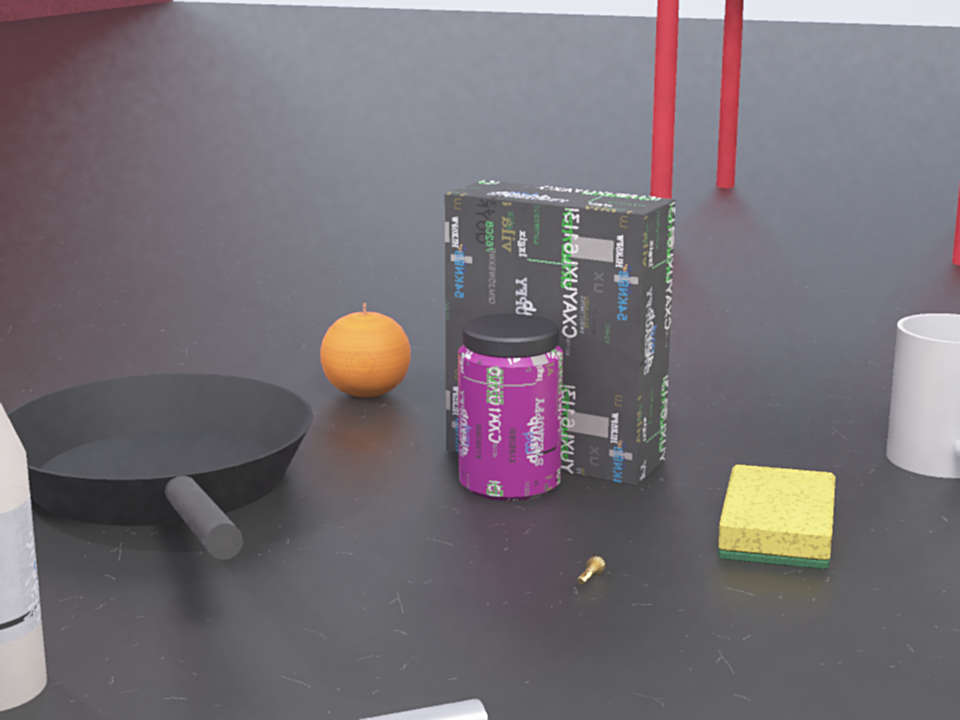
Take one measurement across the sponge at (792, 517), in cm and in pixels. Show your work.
True span ≈ 7.2 cm
Edge pixels: (723, 512), (831, 521)
Span in pixels = sqrt((831 - 723)^2 + (521 - 512)^2) = 108 px
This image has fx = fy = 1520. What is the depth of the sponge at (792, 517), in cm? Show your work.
Distance from the camera = focal length * true span / span in pixels = 1520 * 7.2 / 108 = 101.3 cm
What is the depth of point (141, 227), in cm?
203.1
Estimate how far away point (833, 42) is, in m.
4.455
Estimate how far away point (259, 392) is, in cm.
125.1
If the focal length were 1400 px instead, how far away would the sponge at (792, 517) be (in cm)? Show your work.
Distance from the camera = focal length * true span / span in pixels = 1400 * 7.2 / 108 = 93.3 cm
